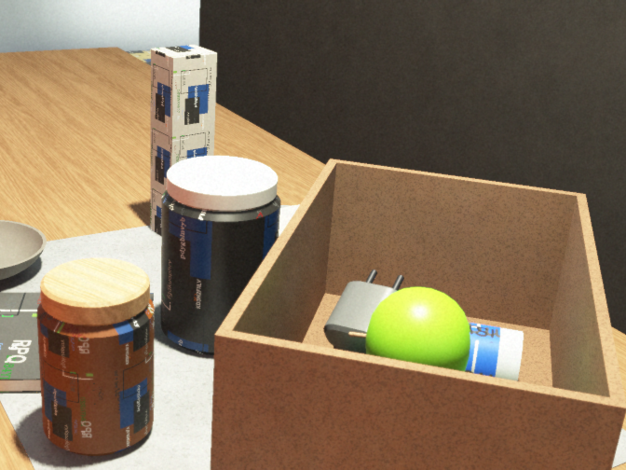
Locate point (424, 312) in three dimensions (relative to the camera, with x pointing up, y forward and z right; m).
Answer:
(-0.041, 0.476, 0.059)

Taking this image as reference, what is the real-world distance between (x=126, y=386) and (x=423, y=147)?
2.415ft

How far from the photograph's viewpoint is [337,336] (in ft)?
1.813

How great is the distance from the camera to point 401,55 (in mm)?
1192

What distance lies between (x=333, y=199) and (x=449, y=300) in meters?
0.250

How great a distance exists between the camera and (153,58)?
792 millimetres

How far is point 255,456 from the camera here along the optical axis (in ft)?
1.548

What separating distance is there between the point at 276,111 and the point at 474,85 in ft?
1.587

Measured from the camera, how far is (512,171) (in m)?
1.052

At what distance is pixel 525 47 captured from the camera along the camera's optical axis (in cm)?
100.5

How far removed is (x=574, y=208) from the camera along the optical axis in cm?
68.5

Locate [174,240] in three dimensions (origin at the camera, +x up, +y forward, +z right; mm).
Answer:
(-4, 629, -98)

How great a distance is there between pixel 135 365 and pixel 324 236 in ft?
0.753

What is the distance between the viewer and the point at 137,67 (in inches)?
57.77

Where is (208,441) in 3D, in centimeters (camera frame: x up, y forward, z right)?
(-13.0, 56.4, -6.6)

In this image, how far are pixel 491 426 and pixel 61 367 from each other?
24.6 centimetres

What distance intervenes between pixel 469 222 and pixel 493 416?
295 mm

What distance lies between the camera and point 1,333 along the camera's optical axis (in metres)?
0.643
